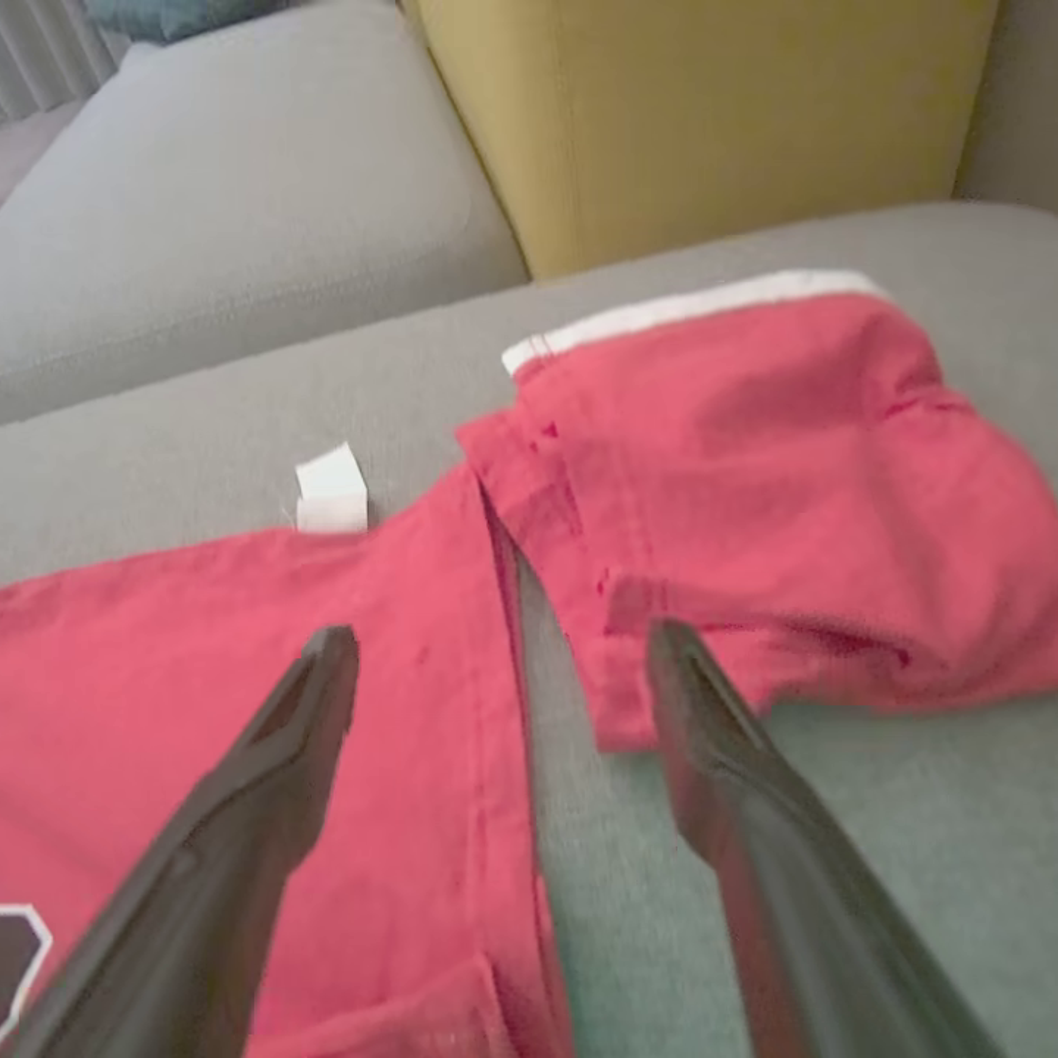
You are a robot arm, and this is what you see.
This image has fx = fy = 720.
Can you estimate how wide the shorts actually is?
=> around 15.5 cm
Quick one: depth of the jersey?
=> around 23.8 cm
